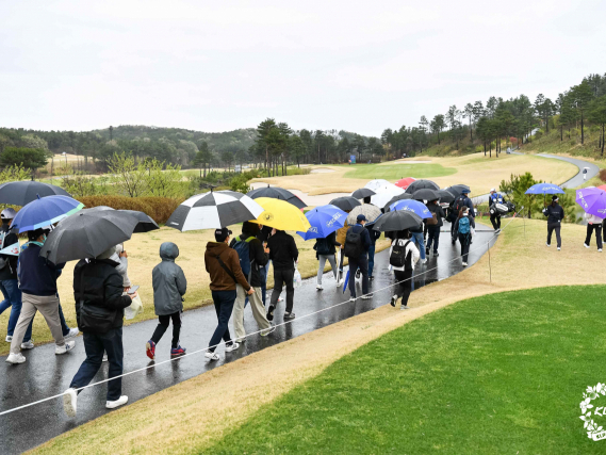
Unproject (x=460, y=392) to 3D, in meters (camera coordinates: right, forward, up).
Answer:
(1.81, 5.17, -1.90)

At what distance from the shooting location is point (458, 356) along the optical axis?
6.25 metres

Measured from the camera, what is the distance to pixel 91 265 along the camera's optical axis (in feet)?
18.7

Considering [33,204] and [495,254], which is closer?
[33,204]

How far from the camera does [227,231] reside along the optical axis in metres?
7.58

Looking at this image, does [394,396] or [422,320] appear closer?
[394,396]

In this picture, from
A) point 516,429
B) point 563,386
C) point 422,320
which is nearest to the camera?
point 516,429

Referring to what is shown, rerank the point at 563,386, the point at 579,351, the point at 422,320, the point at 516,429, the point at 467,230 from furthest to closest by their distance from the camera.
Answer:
the point at 467,230
the point at 422,320
the point at 579,351
the point at 563,386
the point at 516,429

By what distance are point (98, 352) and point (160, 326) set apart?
178 centimetres

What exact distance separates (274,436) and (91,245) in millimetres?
3061

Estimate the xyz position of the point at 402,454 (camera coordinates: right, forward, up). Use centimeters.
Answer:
(89, 406, -204)

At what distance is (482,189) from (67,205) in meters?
47.9

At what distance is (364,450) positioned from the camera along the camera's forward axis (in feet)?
13.6

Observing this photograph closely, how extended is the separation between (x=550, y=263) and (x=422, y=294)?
595 cm

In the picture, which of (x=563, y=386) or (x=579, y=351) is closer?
(x=563, y=386)

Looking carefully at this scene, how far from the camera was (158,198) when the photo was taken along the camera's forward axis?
83.0 feet

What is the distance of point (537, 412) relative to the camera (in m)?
4.68

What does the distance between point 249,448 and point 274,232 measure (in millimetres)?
5900

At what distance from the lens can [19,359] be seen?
7.75m

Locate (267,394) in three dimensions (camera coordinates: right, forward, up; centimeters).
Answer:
(-41, 532, -195)

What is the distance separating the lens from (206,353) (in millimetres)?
7952

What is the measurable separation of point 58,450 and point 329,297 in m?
7.72

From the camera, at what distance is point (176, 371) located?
7.41 meters
